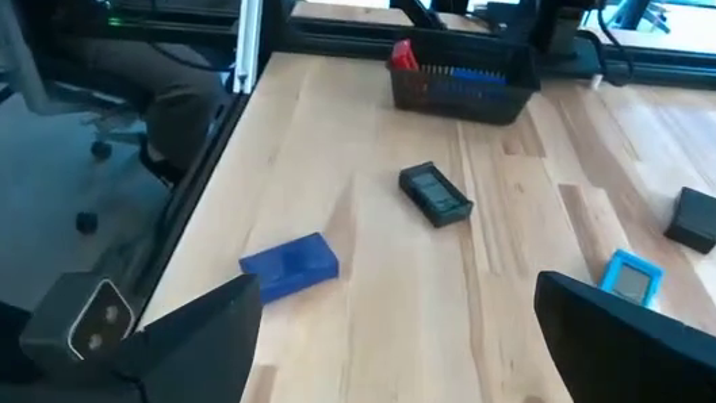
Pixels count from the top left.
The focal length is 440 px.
Compare the depth of the surface at column 378, row 380 and the surface at column 517, row 250. Which is farther? Reply in plain English.
Answer: Seen from the camera, of the surface at column 378, row 380 and the surface at column 517, row 250 the further one is the surface at column 517, row 250.
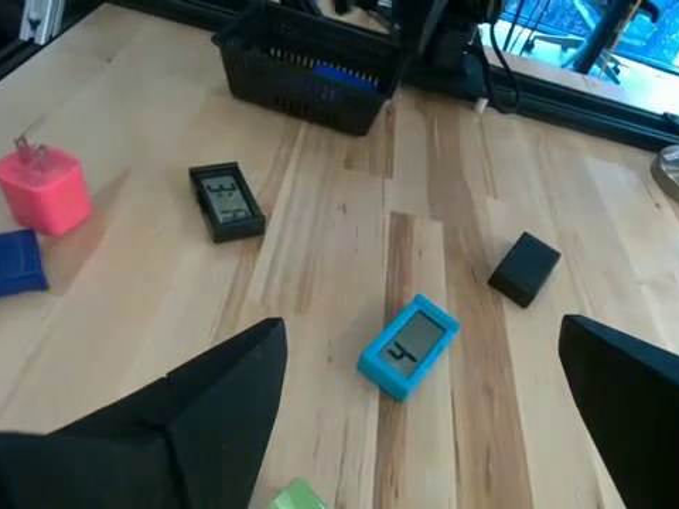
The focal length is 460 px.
Compare the depth of the surface at column 459, row 427 and the surface at column 2, row 122. Which is farther? Reply in plain English.
Answer: Seen from the camera, of the surface at column 459, row 427 and the surface at column 2, row 122 the further one is the surface at column 2, row 122.
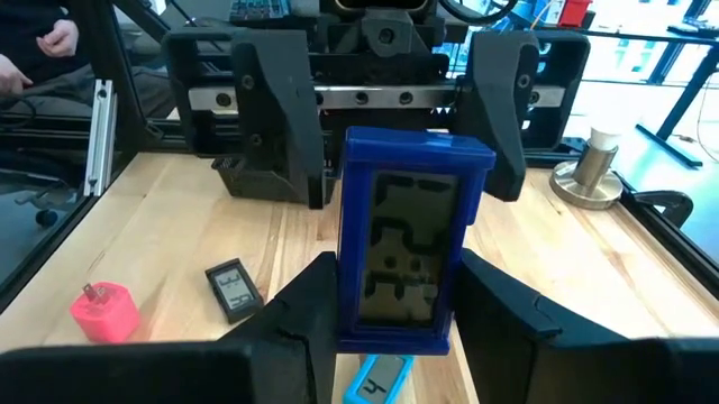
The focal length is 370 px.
Compare the depth of the surface at column 651, row 60 and the surface at column 474, row 176. Which is farther? Reply in plain English.
Answer: Seen from the camera, of the surface at column 651, row 60 and the surface at column 474, row 176 the further one is the surface at column 651, row 60.
